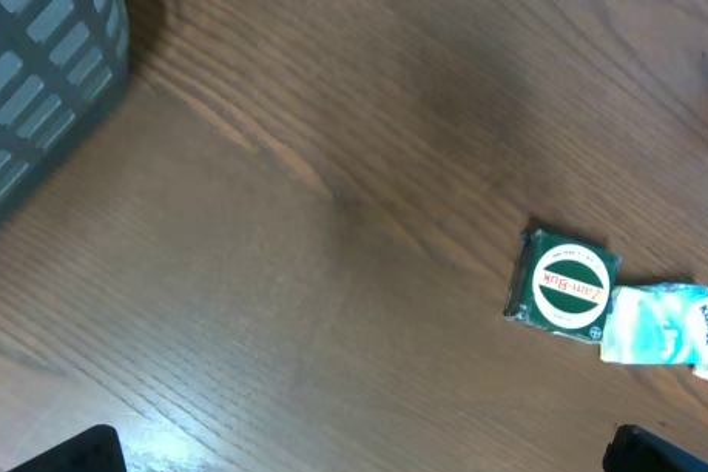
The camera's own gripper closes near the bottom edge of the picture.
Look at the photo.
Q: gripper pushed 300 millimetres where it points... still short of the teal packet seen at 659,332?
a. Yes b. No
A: b. No
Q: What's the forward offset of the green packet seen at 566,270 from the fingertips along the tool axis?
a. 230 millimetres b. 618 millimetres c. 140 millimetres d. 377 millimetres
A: a. 230 millimetres
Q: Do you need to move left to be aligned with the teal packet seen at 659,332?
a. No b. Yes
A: a. No
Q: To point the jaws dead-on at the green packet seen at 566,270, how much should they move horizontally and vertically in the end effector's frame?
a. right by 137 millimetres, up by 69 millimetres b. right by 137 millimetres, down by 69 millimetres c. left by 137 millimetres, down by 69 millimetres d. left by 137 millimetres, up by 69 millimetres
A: b. right by 137 millimetres, down by 69 millimetres
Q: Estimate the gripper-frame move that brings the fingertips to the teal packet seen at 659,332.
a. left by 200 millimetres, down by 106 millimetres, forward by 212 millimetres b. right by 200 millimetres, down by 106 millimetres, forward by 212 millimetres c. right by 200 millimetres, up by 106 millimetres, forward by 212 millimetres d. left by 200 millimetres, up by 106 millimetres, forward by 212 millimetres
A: b. right by 200 millimetres, down by 106 millimetres, forward by 212 millimetres
